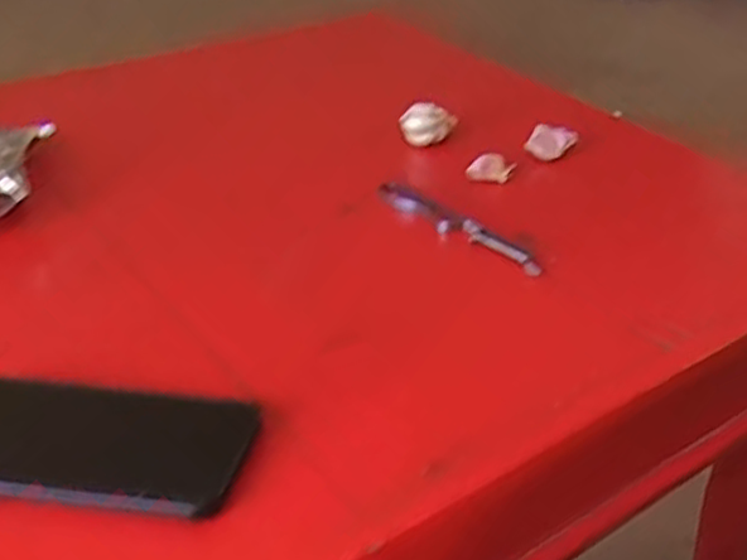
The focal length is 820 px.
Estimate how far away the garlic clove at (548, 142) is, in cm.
73.2
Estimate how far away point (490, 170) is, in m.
0.691
